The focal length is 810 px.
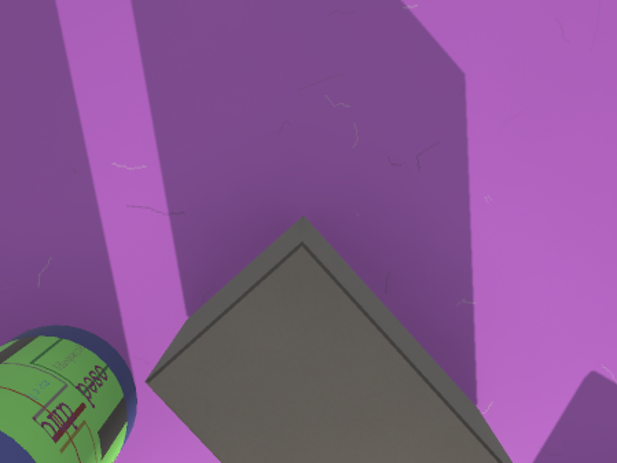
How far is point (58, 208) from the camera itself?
258 millimetres

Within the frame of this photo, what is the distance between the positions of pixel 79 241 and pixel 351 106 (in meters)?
0.10

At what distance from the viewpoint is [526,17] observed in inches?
9.90

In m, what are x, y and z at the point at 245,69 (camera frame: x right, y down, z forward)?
(-0.020, -0.051, 0.253)

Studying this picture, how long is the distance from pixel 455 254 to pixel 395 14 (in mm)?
79

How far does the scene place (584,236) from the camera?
259 mm

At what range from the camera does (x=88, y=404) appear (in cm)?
22.0

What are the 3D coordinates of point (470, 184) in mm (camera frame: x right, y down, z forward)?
(52, -15, 257)

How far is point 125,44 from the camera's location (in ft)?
0.83

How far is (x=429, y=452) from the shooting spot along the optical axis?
0.641 feet

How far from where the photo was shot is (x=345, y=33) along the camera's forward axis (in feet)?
0.83

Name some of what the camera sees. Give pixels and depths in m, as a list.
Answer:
- box [338, 416]: 0.194 m

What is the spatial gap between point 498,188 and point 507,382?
0.208ft

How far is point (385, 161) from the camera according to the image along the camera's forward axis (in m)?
0.26
